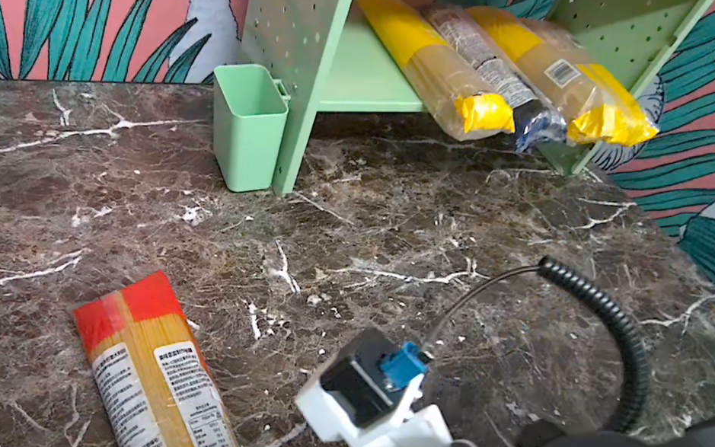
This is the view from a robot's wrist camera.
The real-world distance between pixel x=698, y=174 and pixel x=397, y=312 is approximately 0.61 meters.
In camera coordinates, pixel x=698, y=174 has a depth of 0.89 meters.
Of pixel x=397, y=312 and pixel x=169, y=334, the camera is closer to pixel x=169, y=334.
The distance between the camera and pixel x=443, y=365 comes out to 0.52 meters.
Seen from the camera, pixel x=705, y=400 lies at a depth of 0.61 meters.
Pixel x=534, y=395 appears at a camera distance of 0.53 meters.
